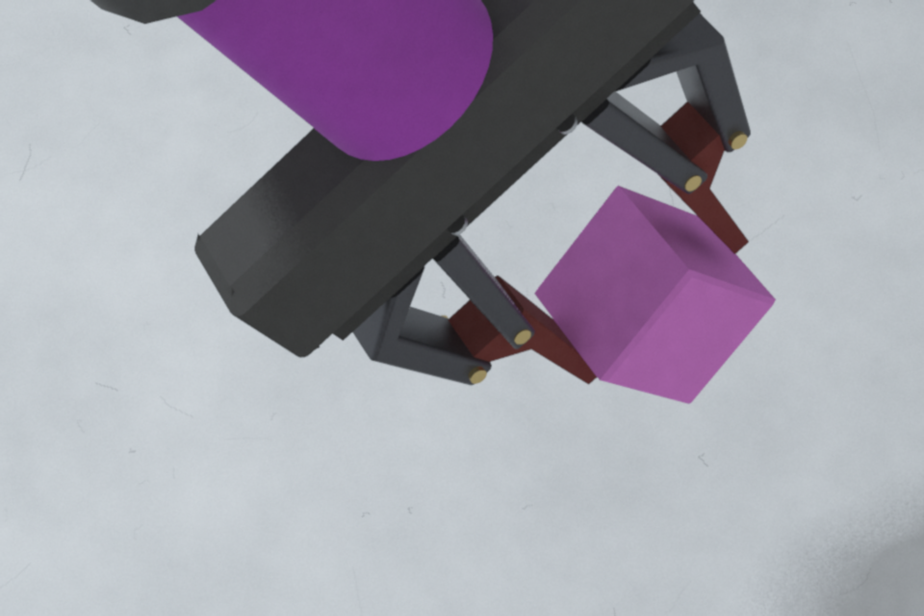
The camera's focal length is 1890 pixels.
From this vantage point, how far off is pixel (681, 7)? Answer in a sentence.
It's about 0.415 m away.
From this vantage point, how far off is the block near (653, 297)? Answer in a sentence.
It's about 0.479 m away.
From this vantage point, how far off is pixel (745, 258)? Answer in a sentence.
It's about 0.711 m away.
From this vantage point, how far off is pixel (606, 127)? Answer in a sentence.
It's about 0.435 m away.
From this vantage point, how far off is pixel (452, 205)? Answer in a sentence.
It's about 0.423 m away.
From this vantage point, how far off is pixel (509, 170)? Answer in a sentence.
It's about 0.431 m away.
